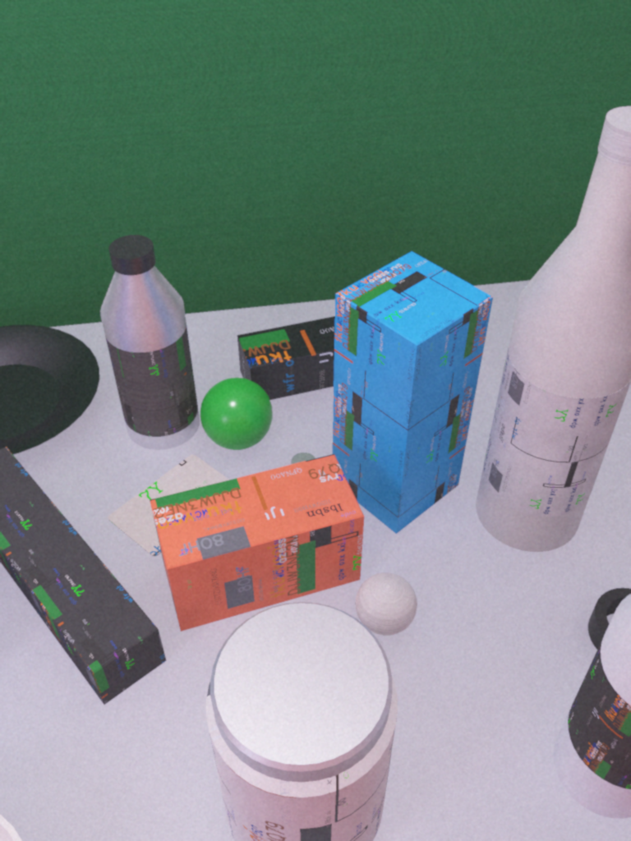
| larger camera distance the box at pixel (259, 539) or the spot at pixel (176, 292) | the spot at pixel (176, 292) |
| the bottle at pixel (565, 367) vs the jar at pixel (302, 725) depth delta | 12 cm |
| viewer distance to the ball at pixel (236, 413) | 62 cm |
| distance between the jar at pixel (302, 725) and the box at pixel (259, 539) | 17 cm |
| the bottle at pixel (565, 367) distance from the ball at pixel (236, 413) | 25 cm |
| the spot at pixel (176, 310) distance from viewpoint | 59 cm |
